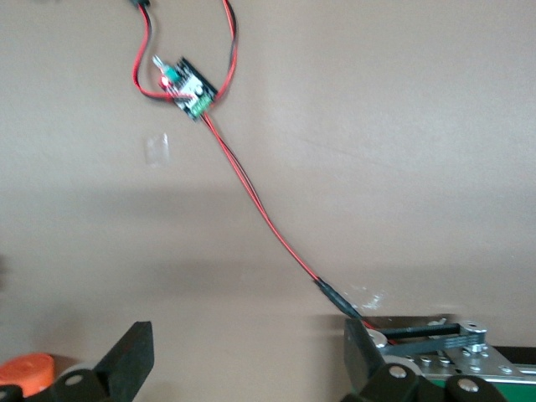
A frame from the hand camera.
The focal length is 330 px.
Operator: For the fingers to point straight at the orange button, how much horizontal and vertical travel is needed? In inches, please.
Robot: Centering the claw on the orange button means moving it 8.8 inches to the left and 4.4 inches down.
Operator: What advance is still needed to bring the fingertips level with the orange button? In inches, please.
Robot: In the gripper's forward direction, the gap from the tips to the orange button measures 5.5 inches.
